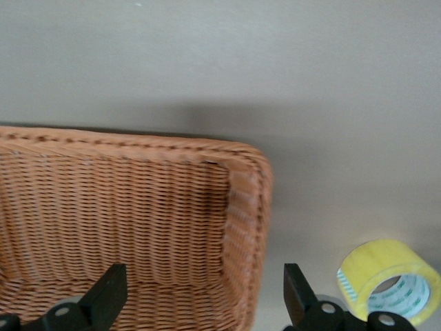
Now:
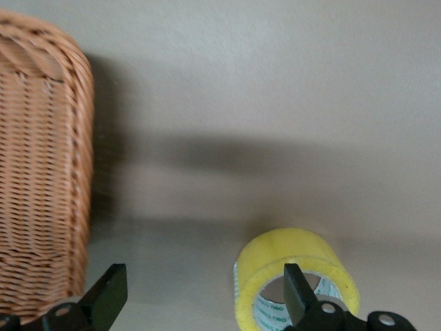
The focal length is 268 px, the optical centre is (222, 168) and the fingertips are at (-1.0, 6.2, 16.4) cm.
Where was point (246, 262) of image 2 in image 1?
[355, 270]
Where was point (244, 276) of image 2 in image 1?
[357, 282]
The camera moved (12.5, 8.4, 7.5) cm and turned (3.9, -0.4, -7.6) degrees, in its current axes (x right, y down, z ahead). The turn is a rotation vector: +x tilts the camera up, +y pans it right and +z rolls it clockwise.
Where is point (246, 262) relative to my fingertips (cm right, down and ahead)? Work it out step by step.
Match in image 1: (355, 270)
Lens distortion: small
With the camera's turn undone = (355, 270) rotated by (-3.9, 0.4, 7.6) degrees = (345, 309)
Parallax in x = 345 - 246 = 99 px
Pixels from centre = 345 - 222 = 123 px
Depth = (focal length * move right - pixels from centre * move ahead) / parallax = (268 * 12.5 - 123 * 7.5) / 99 = (3350 - 922.5) / 99 = 2427.5 / 99 = 24.5 cm
Right of the camera = (x - centre x) * depth / focal length = (246 - 222) * 24.5 / 268 = 2.2 cm
Down from the camera = (y - centre y) * depth / focal length = (262 - 168) * 24.5 / 268 = 8.6 cm
Offset = (right, down, depth) - fingertips = (2.2, 8.6, 24.5) - (-1.0, 6.2, 16.4) = (3.2, 2.4, 8.1) cm
Between the fingers? no
